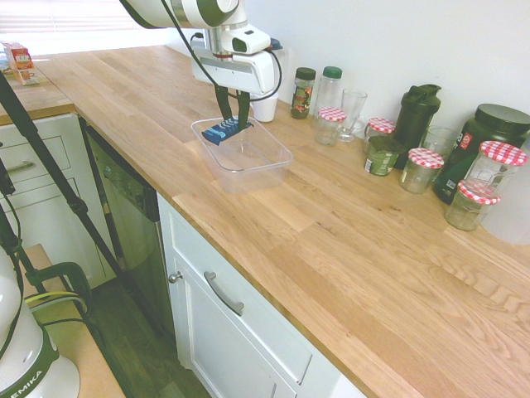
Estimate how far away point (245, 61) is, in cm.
61.2
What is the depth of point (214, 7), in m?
0.493
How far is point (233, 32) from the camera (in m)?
0.588
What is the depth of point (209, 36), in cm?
60.1
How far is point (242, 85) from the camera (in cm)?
65.1
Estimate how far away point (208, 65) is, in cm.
67.8
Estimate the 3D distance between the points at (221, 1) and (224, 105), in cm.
24.6
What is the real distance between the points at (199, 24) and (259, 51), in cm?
13.2
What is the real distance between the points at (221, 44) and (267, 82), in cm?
10.9
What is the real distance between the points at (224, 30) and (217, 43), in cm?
2.7
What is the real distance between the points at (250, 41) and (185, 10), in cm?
12.8
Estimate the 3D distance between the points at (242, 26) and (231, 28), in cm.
2.4
